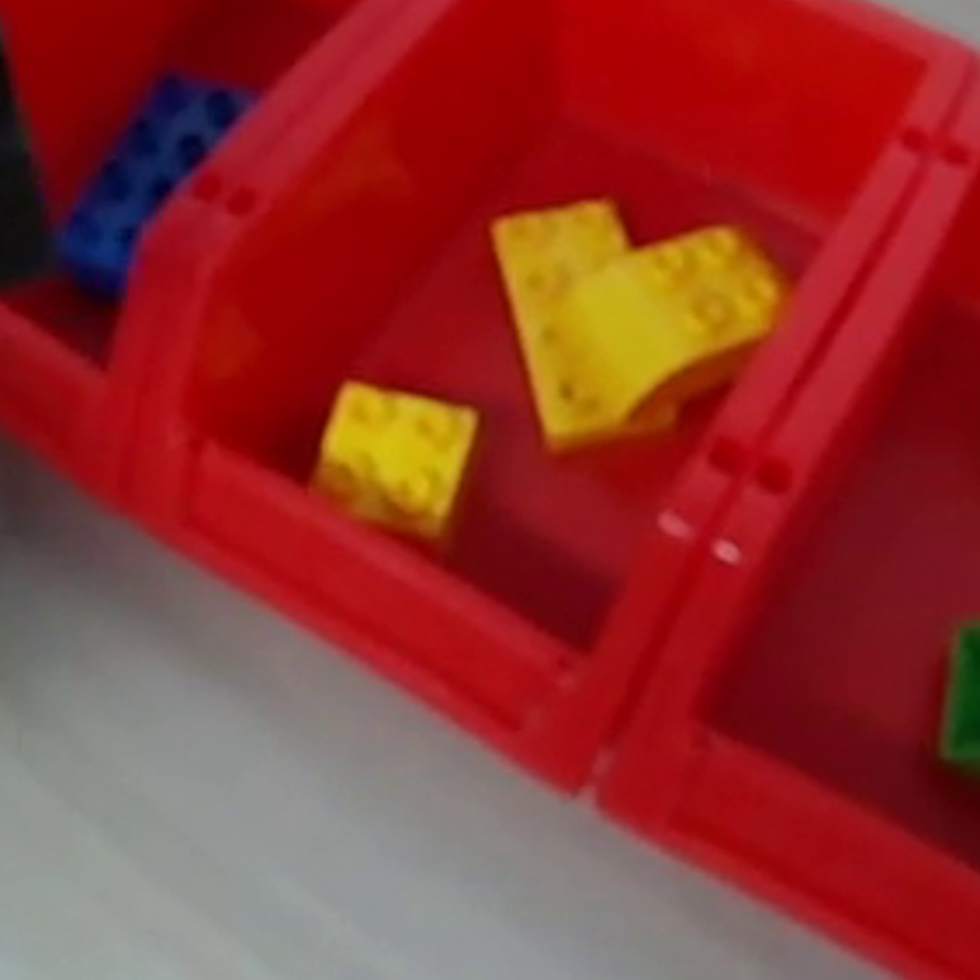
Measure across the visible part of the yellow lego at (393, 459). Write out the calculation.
Actual span ~ 3.4 cm
Edge pixels: (322, 439), (462, 479)
Span in pixels = sqrt((462 - 322)**2 + (479 - 439)**2) = 146 px
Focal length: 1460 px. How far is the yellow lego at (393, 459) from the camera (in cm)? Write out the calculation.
Depth = focal length * actual span / span in pixels = 1460 * 3.4 / 146 = 34.0 cm
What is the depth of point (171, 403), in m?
0.298
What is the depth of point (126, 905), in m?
0.301
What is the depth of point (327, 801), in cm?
31.4
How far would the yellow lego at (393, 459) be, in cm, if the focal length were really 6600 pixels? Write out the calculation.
Depth = focal length * actual span / span in pixels = 6600 * 3.4 / 146 = 153.7 cm
